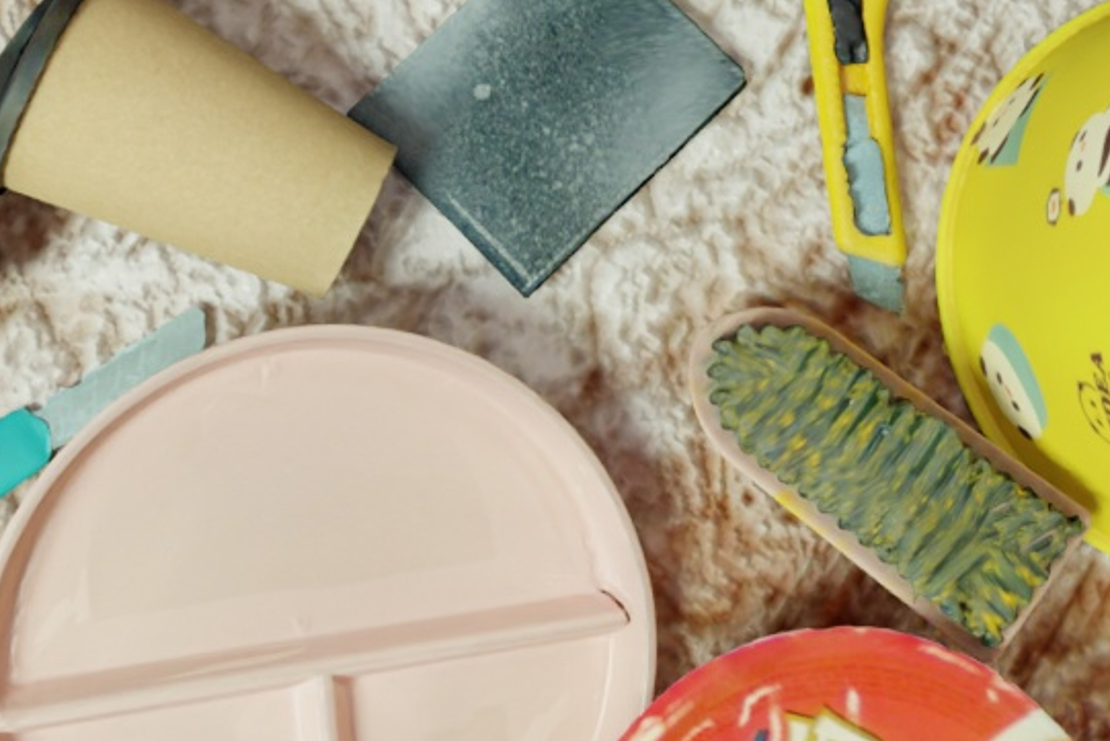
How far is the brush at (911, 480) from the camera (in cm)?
65.3
